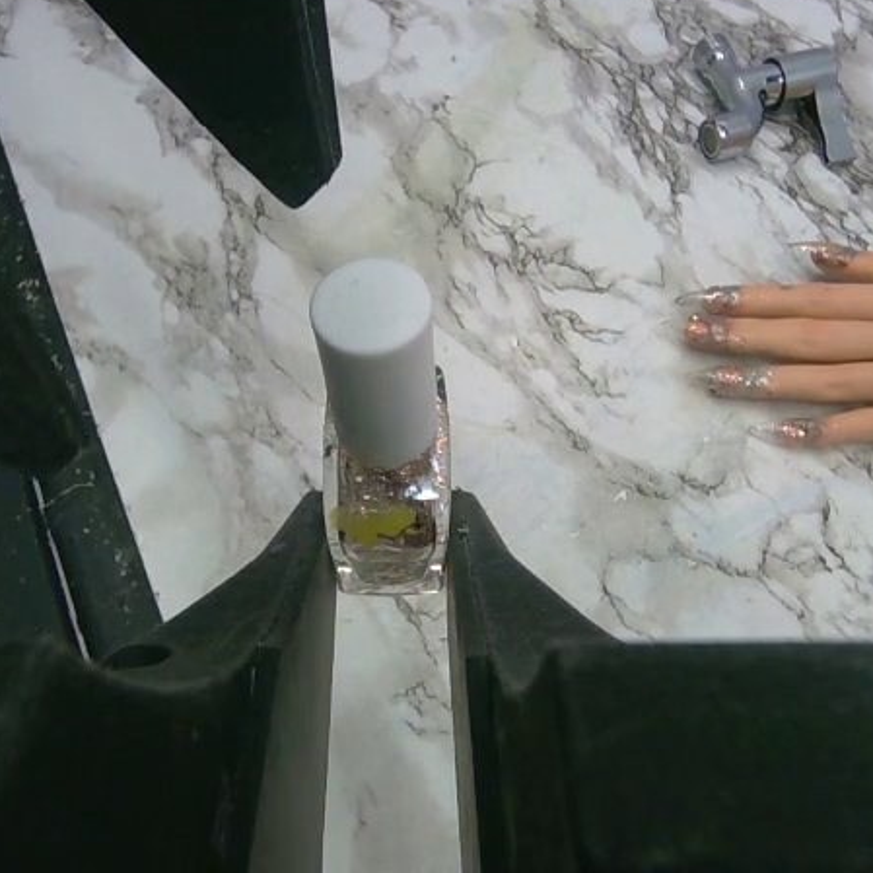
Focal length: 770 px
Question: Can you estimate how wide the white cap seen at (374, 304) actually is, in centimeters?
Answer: 1.4 cm

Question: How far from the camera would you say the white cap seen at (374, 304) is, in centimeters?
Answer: 9.7 cm

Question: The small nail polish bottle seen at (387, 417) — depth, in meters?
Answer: 0.105 m

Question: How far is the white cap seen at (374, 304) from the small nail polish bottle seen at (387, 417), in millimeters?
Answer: 17 mm

